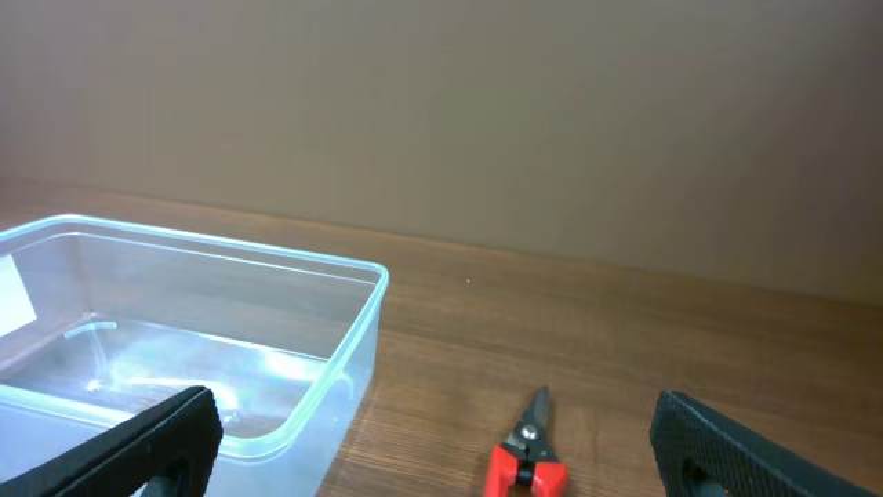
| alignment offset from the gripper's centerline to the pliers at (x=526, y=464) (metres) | right: 0.058, down: 0.181 |
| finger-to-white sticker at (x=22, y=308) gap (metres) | 0.435 |
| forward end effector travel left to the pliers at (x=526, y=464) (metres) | 0.137 |
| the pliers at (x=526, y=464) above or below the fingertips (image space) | below |
